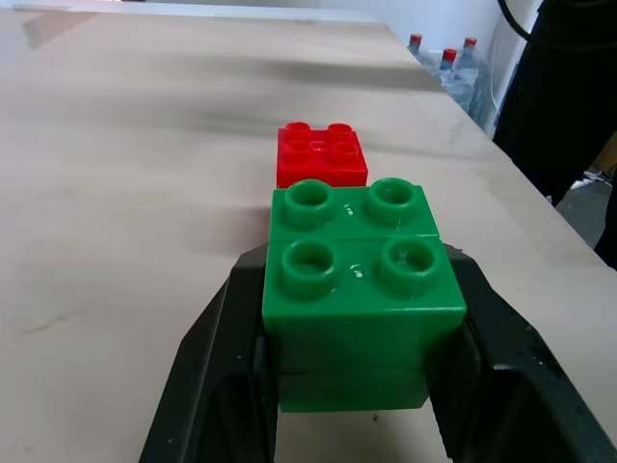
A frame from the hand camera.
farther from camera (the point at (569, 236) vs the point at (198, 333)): the point at (569, 236)
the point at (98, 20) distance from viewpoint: 15.8 in
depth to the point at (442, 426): 2.8 in
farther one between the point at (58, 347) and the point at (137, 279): the point at (137, 279)
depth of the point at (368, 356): 2.7 in
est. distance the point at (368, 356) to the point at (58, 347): 3.6 in
